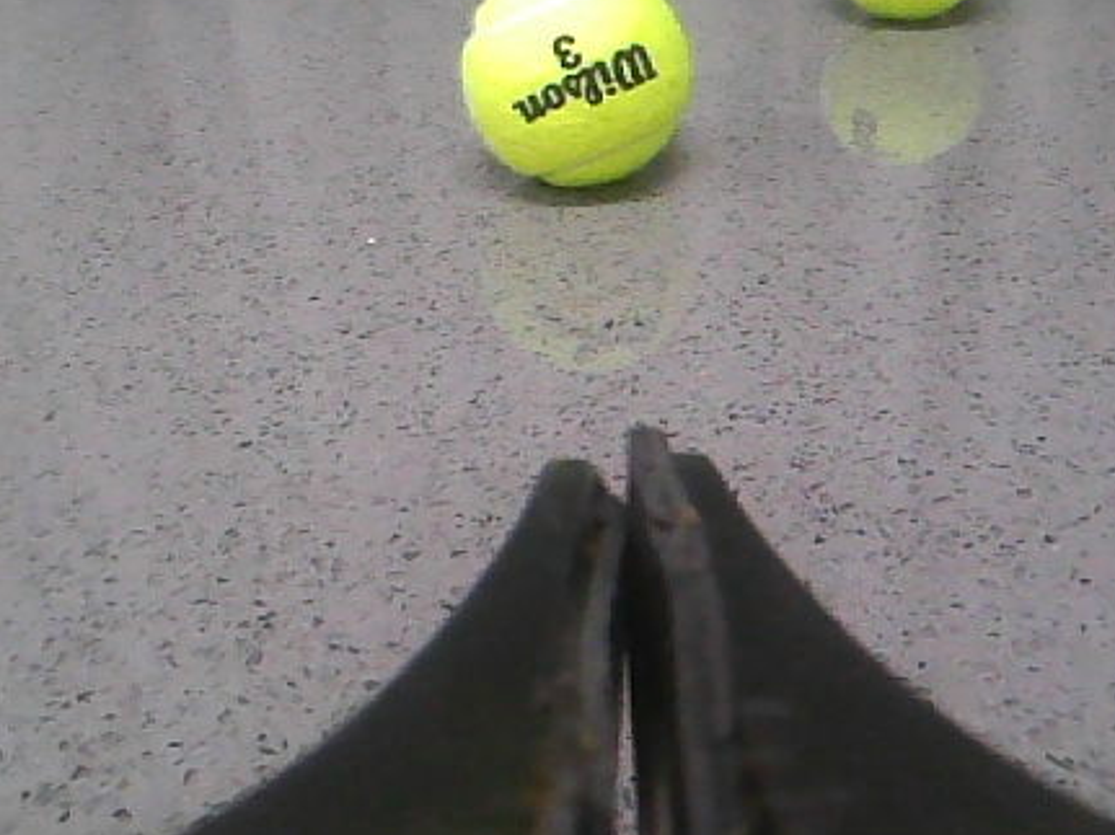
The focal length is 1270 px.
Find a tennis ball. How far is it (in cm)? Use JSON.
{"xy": [575, 52], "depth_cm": 35.5}
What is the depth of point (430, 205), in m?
0.384
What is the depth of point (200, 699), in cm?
20.5
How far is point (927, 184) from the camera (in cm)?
38.1
